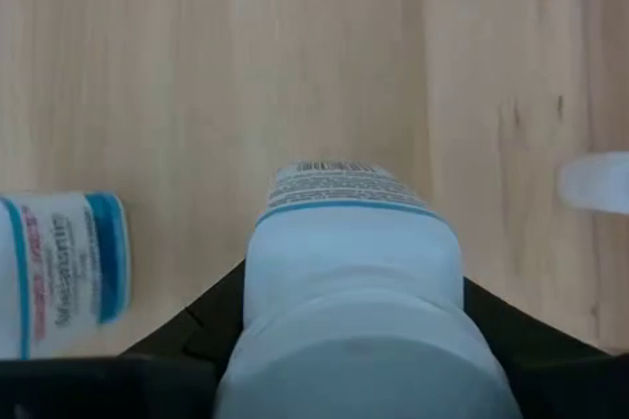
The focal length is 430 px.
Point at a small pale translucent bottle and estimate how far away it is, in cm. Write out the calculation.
Pixel: (617, 182)
Edge pixels: (618, 152), (618, 212)
Size in pixels = 212 − 152 = 60 px
Physical size ≈ 3.1 cm
Distance from the camera = focal length × physical size / size in pixels = 430 × 3.1 / 60 = 22.2 cm
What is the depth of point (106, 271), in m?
0.144
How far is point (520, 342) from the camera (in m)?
0.063
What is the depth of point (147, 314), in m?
0.167
